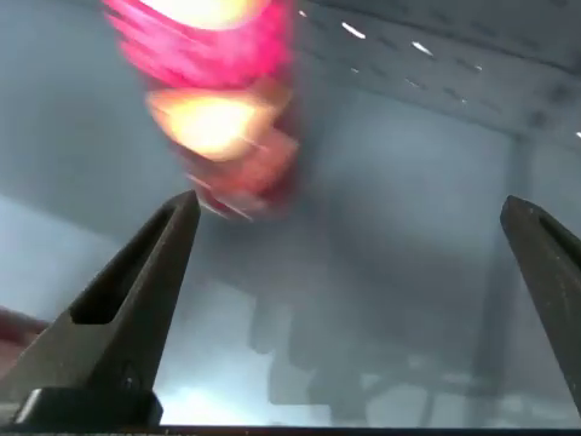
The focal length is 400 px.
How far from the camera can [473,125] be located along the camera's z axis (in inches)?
10.99

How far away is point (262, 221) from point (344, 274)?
0.064 m

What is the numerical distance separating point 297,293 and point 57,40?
298 mm

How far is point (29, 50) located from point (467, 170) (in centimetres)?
36.4

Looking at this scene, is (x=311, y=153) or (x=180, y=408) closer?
(x=180, y=408)

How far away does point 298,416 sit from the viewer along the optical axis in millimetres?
206

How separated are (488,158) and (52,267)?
0.981 ft

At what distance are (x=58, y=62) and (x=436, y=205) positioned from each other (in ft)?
1.052

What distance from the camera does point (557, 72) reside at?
22.5 centimetres

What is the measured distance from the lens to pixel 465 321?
0.732 ft

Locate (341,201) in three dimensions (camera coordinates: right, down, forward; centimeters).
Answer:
(3.5, -1.1, 26.5)

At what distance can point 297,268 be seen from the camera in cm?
24.5

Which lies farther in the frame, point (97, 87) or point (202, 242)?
point (97, 87)

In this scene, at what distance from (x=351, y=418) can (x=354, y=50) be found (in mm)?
231

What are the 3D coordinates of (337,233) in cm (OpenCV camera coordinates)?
(3.1, 1.0, 25.4)

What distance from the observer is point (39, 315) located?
0.242m

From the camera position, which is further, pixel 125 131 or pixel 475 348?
pixel 125 131

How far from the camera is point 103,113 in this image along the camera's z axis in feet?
1.025

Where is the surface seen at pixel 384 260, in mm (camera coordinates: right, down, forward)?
(59, 27, 244)

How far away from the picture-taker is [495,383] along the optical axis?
0.680ft

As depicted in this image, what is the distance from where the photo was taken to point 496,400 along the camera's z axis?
0.668 feet
